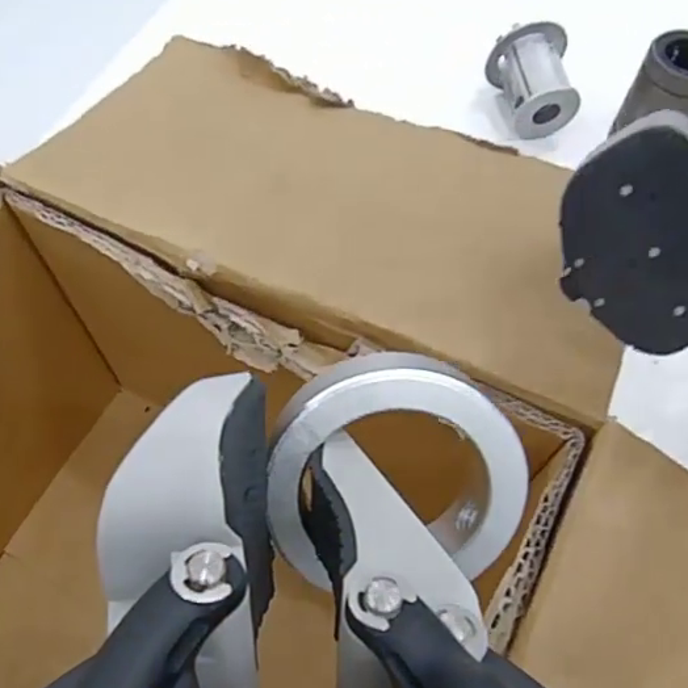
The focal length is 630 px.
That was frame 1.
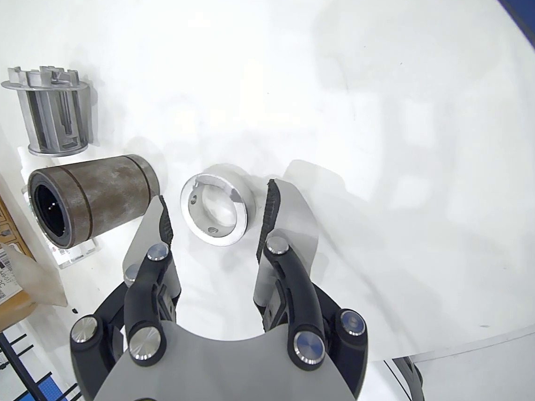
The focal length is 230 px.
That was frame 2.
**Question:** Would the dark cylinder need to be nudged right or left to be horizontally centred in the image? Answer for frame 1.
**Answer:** left

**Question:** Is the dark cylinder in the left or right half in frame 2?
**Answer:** left

